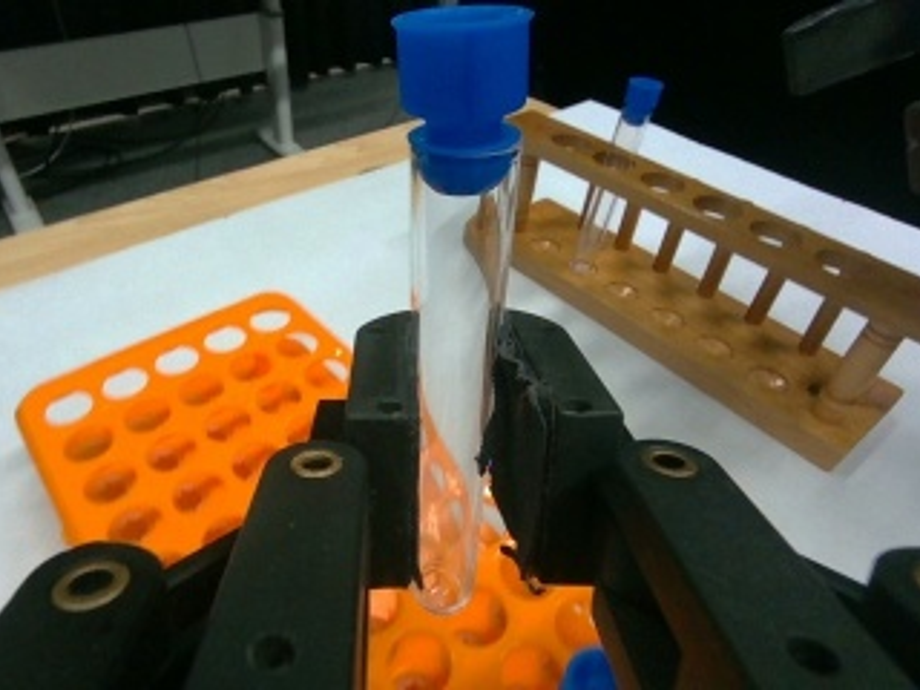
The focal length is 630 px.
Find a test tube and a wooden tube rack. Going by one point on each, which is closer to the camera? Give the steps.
Test tube: pixel (461, 44), depth ≈ 5.8 cm
Wooden tube rack: pixel (809, 392), depth ≈ 30.5 cm
Depths: 5.8 < 30.5
Closer to the camera: test tube
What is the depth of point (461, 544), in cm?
10.2
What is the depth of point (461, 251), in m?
0.072
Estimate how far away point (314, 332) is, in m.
0.278
